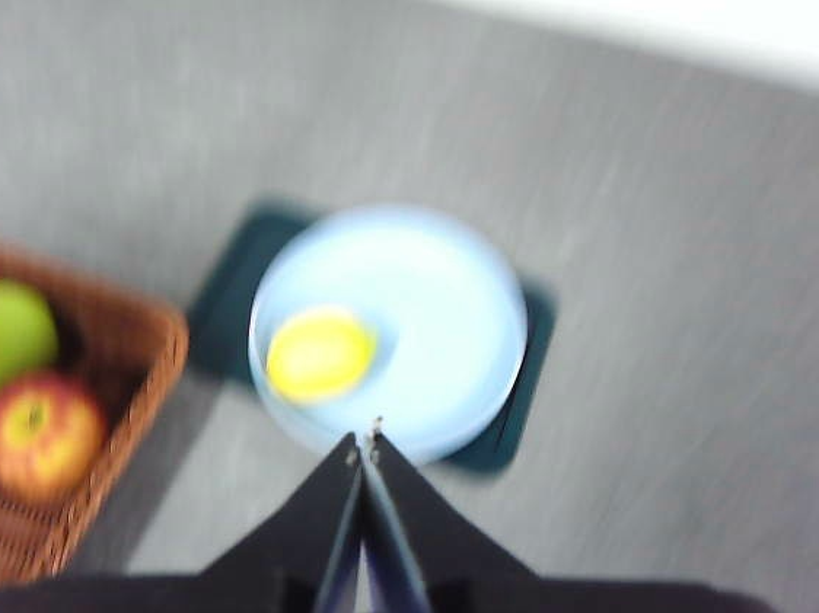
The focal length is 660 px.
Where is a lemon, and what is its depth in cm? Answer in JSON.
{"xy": [321, 353], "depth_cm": 43.4}
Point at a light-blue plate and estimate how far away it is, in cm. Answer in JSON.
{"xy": [442, 299], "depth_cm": 50.5}
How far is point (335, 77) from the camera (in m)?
0.653
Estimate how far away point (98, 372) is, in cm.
48.8
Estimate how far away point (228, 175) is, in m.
0.591
